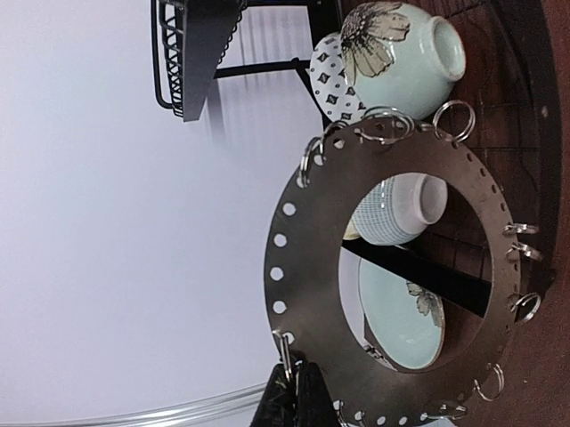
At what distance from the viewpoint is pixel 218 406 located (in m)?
0.48

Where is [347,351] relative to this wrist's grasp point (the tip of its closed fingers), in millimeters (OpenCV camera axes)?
(19, -5, 8)

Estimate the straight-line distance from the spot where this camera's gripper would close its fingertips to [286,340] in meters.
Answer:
0.01

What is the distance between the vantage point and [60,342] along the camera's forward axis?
36.4 cm

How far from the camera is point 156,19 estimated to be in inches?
10.57

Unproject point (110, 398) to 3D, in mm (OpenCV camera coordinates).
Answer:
(-337, 324, 416)

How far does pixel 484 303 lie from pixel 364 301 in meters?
0.28

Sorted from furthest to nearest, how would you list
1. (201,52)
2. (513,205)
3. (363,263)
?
(363,263) → (513,205) → (201,52)

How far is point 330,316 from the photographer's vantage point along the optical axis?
0.334 feet

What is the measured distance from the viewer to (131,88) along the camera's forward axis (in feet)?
1.07

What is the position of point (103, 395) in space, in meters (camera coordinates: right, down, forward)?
(-0.348, 0.318, 0.410)

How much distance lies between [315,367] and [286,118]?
1.236 feet

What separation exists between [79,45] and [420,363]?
636mm

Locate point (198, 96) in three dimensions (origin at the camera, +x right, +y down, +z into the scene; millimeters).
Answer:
(-67, -89, 191)

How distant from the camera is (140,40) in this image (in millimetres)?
312

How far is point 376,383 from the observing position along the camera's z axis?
0.337ft

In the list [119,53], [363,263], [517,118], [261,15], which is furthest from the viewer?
[363,263]

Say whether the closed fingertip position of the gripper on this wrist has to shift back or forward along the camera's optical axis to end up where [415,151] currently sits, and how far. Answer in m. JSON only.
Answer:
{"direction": "forward", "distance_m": 0.023}

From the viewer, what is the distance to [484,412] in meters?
0.27

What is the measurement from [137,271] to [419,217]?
373mm

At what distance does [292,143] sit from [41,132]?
1.194ft

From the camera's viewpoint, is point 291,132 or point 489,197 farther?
point 291,132

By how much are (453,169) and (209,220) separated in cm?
34.6

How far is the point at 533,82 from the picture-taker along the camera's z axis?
12.5 cm

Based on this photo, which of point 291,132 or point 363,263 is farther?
point 363,263

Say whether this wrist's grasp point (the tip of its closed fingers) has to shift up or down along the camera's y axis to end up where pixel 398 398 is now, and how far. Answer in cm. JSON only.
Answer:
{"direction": "down", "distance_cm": 2.0}

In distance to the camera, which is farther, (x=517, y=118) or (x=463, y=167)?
(x=517, y=118)
